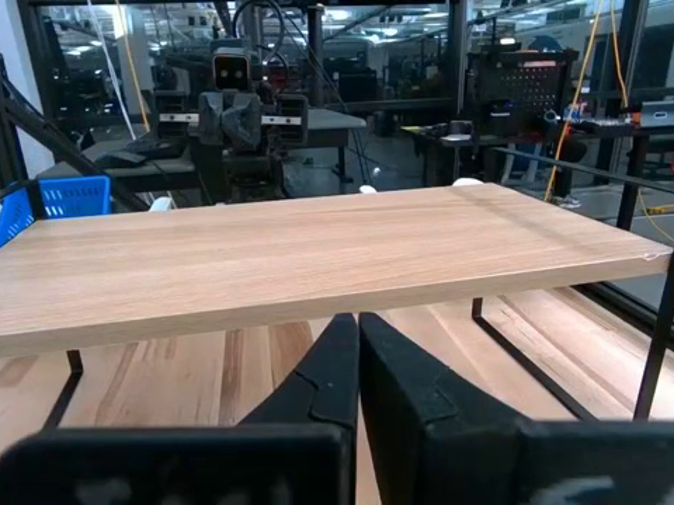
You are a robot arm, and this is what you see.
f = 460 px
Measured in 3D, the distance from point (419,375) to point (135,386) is 375mm.
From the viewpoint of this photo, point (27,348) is 190mm away.
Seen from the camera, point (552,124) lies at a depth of 2637mm.
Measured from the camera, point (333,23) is 3829mm away.
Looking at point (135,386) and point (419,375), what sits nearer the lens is point (419,375).
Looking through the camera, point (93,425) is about 339mm away.
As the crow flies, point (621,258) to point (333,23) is 4070mm.
